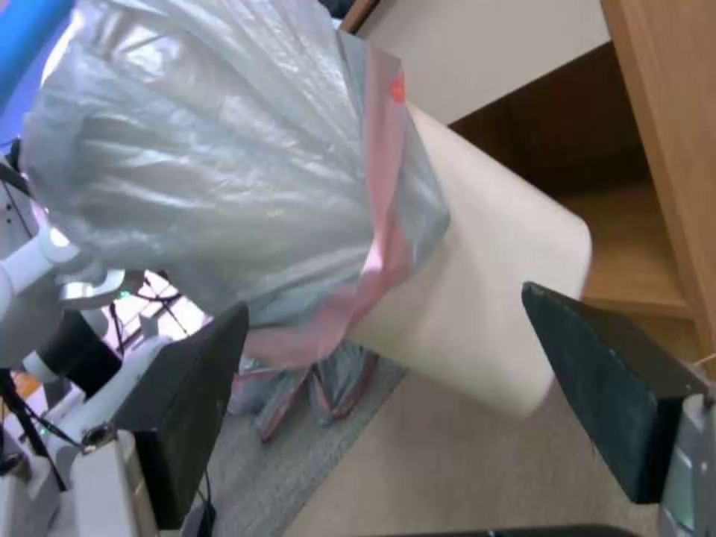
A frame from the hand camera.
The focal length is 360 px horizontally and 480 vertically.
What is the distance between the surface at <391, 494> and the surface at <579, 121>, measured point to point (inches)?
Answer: 24 inches
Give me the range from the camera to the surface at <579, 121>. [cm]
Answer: 69 centimeters
